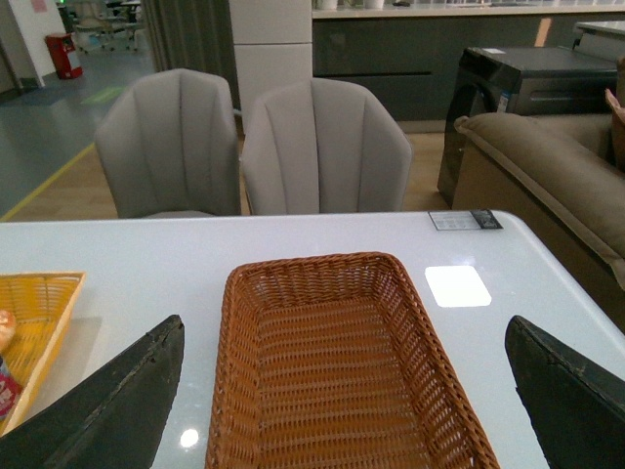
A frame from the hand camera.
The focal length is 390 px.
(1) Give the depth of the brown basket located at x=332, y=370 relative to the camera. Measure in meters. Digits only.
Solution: 0.48
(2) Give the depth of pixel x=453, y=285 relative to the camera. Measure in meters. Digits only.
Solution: 0.62
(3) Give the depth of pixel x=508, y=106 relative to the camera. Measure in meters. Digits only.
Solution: 1.59
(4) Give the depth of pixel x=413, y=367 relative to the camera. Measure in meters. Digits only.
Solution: 0.46
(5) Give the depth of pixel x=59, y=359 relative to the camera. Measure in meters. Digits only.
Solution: 0.49
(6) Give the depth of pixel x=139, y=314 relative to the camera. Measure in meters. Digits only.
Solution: 0.56
